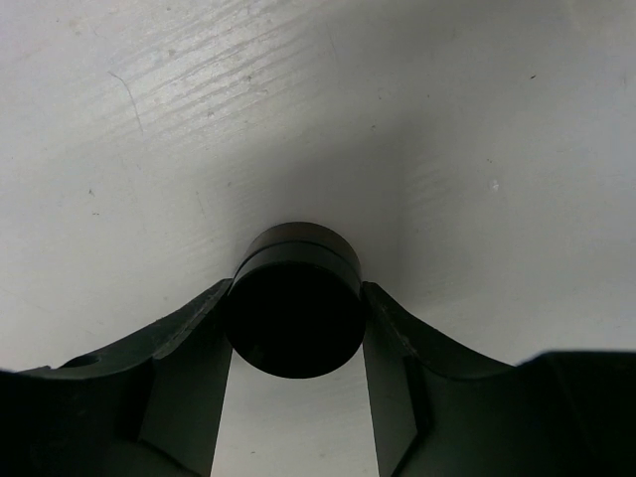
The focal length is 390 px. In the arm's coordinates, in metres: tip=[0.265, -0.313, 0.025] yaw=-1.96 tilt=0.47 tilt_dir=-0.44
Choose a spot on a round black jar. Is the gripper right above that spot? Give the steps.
Round black jar: at (294, 298)
Going straight down, the gripper lands at: (299, 289)
Gap right in the picture ~ -0.001 m
Gap up in the picture ~ 0.014 m, after correcting for the viewing angle (in raw pixels, the point is below the landing spot)
Picture right, in the arm's axes = (cos(yaw), sin(yaw)) = (cos(-1.96), sin(-1.96)) = (-0.379, -0.925)
Picture up, in the arm's axes = (-sin(yaw), cos(yaw)) = (0.925, -0.379)
Move = gap right * picture right + gap up * picture up = -0.001 * (-0.379, -0.925) + 0.014 * (0.925, -0.379) = (0.013, -0.004) m
Target = tip + move = (0.265, -0.313) + (0.013, -0.004) = (0.278, -0.317) m
Distance to move = sqrt(0.013**2 + (-0.004)**2) = 0.014 m
Lined up (within 0.02 m)? 0.014 < 0.02, so yes
